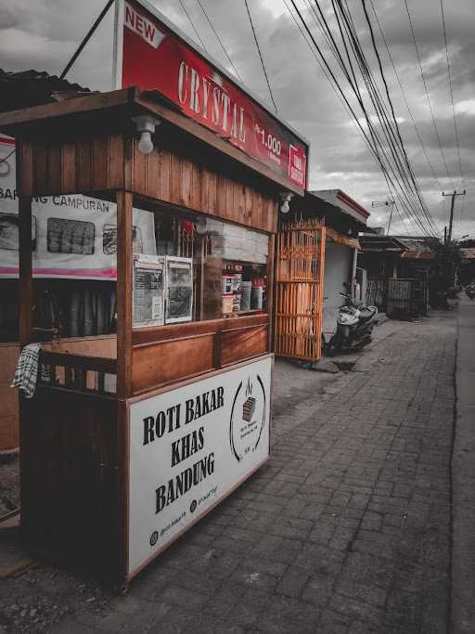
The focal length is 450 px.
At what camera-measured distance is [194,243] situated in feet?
13.0

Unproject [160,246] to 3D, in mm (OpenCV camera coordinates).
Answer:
(-671, -618, 3963)

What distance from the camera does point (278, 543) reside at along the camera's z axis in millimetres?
3279

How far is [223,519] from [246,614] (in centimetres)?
108

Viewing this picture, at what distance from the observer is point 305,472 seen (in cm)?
451

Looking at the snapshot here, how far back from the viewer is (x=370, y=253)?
71.8 ft

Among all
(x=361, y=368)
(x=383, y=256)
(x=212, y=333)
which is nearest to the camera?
(x=212, y=333)

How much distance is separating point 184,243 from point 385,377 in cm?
642

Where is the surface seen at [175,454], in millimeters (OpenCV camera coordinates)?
(-424, 944, 3107)

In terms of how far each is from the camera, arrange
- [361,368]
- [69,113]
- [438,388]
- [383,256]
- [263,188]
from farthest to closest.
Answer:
[383,256], [361,368], [438,388], [263,188], [69,113]

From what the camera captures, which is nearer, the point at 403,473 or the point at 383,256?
the point at 403,473

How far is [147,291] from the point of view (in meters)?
3.11

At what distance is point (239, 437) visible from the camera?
13.1 ft

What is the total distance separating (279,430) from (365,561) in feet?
9.11

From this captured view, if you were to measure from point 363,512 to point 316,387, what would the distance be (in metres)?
4.43

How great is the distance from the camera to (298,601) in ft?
8.75

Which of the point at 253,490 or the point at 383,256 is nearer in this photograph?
the point at 253,490

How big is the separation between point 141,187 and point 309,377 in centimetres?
672

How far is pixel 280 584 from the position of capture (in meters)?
2.82

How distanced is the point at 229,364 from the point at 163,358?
933 mm

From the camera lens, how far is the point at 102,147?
2662 mm

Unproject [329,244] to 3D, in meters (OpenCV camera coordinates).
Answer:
(2.75, -2.16, 13.47)

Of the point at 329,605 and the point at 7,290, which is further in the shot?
the point at 7,290
